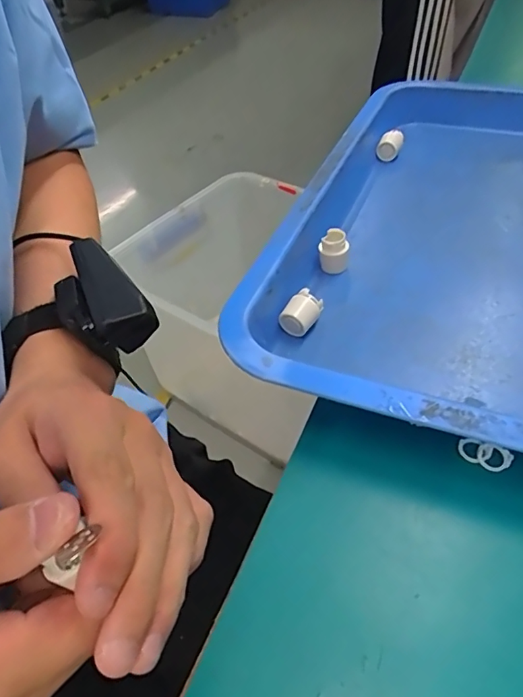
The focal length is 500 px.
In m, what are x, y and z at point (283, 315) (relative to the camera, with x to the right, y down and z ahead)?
(0.014, -0.021, 0.316)

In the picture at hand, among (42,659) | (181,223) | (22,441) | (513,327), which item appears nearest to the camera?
(42,659)

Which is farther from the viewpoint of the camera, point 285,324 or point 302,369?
point 285,324

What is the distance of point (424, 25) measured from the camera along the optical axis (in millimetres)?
1144

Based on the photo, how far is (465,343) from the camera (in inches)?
11.80

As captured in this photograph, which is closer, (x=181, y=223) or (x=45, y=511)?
(x=45, y=511)

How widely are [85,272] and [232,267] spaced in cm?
95.1

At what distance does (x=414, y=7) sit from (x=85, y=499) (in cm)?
133.8

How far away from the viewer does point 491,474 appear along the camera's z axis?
25.0cm

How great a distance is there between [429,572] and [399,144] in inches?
14.76

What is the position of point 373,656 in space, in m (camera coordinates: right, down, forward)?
(0.067, 0.185, 0.299)

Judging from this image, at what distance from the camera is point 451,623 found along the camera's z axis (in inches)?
11.08

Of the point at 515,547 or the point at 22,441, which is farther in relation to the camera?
the point at 515,547

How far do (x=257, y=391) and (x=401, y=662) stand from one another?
0.736 metres

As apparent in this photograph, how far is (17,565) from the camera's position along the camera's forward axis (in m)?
0.150

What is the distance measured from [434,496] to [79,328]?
0.691ft

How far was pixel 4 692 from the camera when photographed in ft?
0.459

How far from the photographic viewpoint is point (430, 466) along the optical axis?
0.859 feet

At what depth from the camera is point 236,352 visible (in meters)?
0.266

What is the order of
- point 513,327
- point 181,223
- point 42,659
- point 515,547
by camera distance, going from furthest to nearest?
point 181,223 → point 513,327 → point 515,547 → point 42,659

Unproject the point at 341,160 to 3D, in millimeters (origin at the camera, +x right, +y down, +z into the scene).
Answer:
(66, -157, 415)

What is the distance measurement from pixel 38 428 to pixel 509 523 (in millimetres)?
228

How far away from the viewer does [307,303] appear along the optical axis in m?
0.317
